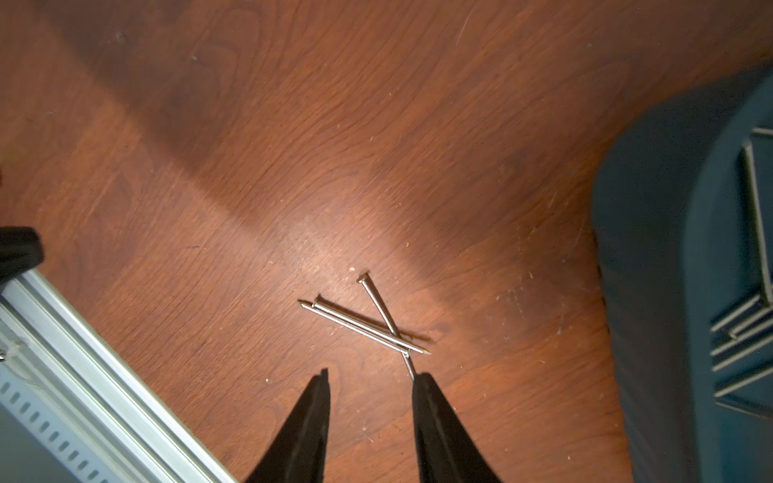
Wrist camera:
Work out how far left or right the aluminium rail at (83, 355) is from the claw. Best guess: 27 centimetres to the left.
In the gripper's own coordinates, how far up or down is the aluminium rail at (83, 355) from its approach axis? You'd move 11 centimetres down.
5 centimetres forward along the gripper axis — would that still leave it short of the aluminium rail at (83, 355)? Yes.
